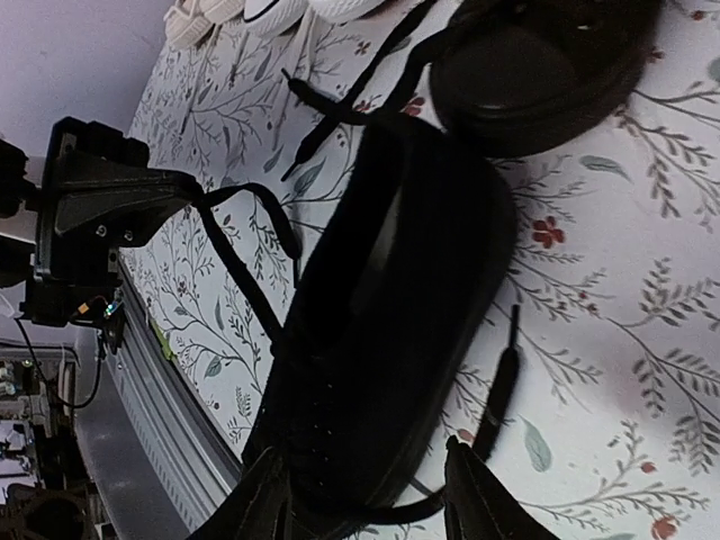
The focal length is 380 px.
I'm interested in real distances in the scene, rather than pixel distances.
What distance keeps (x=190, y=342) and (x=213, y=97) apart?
0.25m

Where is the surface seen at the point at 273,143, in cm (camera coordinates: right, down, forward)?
(-6.6, -9.4, 27.4)

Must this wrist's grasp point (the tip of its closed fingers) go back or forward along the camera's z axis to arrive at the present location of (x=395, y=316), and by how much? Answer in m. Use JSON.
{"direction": "forward", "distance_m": 0.041}

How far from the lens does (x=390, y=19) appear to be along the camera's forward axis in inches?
8.51

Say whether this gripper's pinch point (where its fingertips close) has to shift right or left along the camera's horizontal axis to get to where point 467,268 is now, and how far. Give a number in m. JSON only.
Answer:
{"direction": "right", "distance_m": 0.036}

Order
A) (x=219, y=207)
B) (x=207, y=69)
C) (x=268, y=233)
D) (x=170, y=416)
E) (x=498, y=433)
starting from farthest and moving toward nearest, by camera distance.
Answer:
(x=207, y=69) > (x=170, y=416) > (x=219, y=207) > (x=268, y=233) > (x=498, y=433)

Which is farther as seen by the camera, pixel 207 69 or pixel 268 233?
pixel 207 69

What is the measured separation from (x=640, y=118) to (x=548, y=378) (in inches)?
4.71

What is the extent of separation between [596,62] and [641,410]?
0.440ft

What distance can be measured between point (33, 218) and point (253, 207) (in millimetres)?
160

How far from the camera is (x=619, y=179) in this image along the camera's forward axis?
0.13m

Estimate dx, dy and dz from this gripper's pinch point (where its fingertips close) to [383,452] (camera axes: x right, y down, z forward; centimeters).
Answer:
(0.8, 2.8, 5.9)

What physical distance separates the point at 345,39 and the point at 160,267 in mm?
304

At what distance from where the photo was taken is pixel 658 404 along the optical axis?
11.4 cm

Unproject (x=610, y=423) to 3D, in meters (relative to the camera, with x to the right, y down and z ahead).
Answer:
(0.102, 0.064, 0.125)

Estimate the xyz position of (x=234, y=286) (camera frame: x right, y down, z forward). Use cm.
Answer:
(-9.9, 1.4, 28.7)

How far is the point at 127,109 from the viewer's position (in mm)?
587

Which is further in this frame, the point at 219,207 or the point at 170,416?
the point at 170,416

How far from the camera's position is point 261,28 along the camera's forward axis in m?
0.26

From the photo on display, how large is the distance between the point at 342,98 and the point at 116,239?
0.542ft

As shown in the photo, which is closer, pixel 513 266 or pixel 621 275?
pixel 621 275

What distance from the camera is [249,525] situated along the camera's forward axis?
0.211ft

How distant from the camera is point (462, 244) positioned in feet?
0.42

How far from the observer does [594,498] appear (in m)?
0.12

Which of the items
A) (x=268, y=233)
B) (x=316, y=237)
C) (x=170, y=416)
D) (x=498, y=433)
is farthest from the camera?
(x=170, y=416)

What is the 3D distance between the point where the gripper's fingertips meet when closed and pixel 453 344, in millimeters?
63

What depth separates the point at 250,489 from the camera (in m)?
0.07
